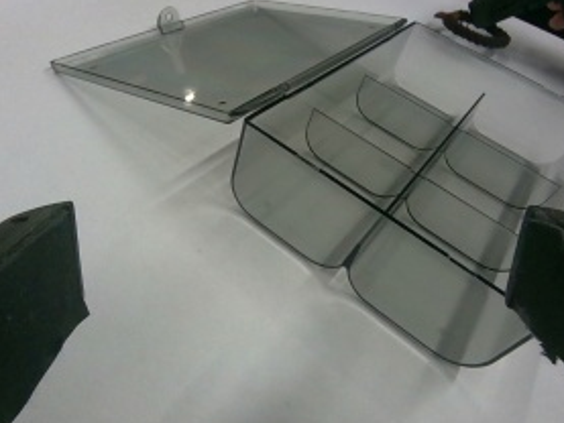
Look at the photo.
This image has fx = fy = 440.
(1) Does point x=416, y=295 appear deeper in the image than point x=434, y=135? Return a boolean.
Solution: False
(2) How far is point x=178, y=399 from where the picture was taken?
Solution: Around 13.8 cm.
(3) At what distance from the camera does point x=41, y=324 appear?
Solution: Around 7.1 cm.
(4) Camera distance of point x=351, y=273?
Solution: Around 17.7 cm.
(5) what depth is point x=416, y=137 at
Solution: Around 27.6 cm.
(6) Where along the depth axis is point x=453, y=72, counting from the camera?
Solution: Around 29.4 cm.
